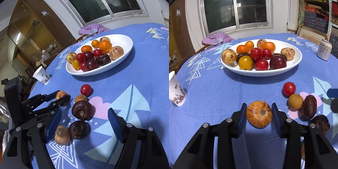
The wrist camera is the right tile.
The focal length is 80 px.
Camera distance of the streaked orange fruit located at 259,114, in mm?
About 103 mm.
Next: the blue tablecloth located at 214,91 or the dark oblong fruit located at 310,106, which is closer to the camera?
The dark oblong fruit.
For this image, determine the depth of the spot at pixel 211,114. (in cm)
About 13.6 cm.
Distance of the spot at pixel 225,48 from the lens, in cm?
About 36.1 cm.
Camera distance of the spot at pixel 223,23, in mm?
About 984 mm.
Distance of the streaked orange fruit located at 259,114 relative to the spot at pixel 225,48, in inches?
About 14.7 in.
